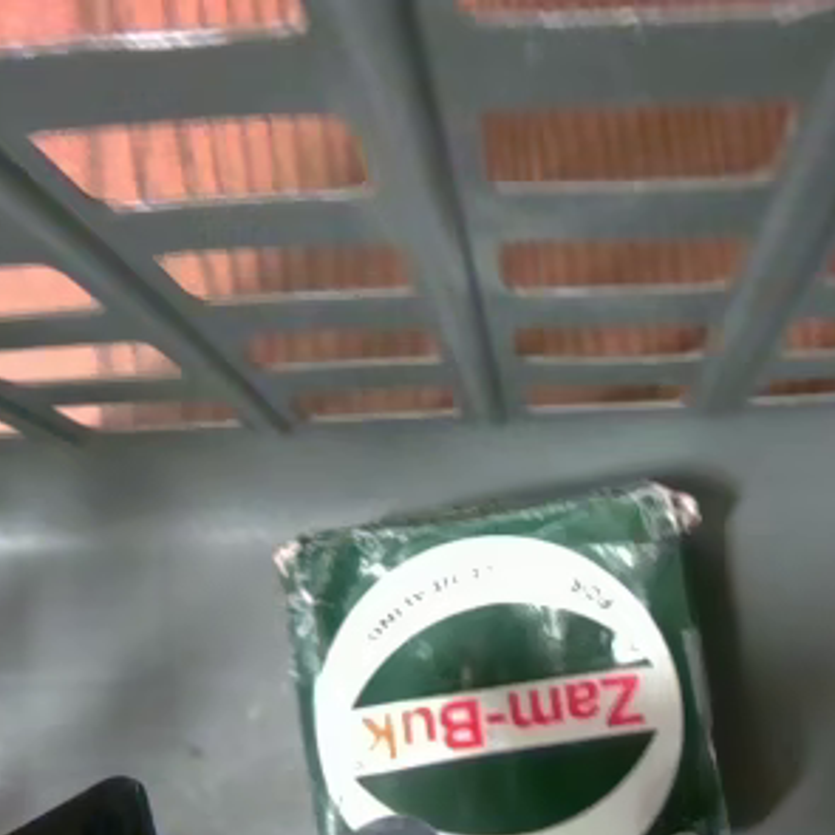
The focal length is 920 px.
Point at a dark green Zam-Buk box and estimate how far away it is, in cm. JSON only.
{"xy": [496, 641], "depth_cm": 14.2}
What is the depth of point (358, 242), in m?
0.095
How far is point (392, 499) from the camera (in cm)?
16.5
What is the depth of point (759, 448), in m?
0.166
